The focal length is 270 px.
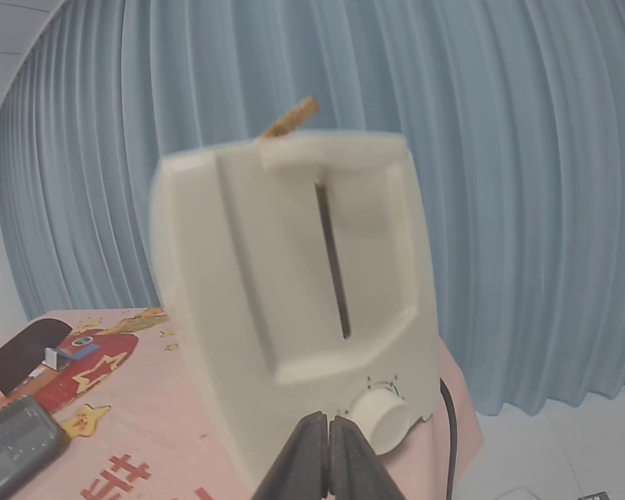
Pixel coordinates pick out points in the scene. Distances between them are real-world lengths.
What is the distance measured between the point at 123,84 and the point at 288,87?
0.836 meters

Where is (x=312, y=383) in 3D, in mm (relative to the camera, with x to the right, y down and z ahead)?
(0, 50, 92)

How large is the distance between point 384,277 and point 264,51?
1021 millimetres

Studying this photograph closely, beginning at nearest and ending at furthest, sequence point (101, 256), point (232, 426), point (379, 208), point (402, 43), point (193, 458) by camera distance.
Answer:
point (232, 426) < point (379, 208) < point (193, 458) < point (402, 43) < point (101, 256)

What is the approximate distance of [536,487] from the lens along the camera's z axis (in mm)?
449

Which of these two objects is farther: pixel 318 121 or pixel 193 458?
pixel 318 121

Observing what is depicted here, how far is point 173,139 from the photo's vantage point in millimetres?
1000

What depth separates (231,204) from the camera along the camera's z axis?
84mm

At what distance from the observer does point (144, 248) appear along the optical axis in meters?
1.096

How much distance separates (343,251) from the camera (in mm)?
104

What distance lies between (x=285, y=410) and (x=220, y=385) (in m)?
0.026

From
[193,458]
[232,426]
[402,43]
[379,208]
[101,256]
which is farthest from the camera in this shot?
[101,256]

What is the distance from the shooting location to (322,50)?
0.769 meters

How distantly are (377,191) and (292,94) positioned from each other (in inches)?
32.50

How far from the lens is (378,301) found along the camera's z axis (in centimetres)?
11.3

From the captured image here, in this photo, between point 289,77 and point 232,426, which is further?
point 289,77

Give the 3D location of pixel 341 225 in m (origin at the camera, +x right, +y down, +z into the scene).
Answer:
(0.011, -0.010, 0.103)

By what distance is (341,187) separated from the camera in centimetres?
10.3

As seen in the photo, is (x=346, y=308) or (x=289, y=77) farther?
(x=289, y=77)

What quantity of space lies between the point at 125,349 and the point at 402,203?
0.402 meters

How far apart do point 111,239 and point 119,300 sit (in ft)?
1.175

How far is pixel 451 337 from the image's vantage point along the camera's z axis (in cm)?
81.5

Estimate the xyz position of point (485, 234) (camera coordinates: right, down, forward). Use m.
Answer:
(0.519, -0.058, 0.716)
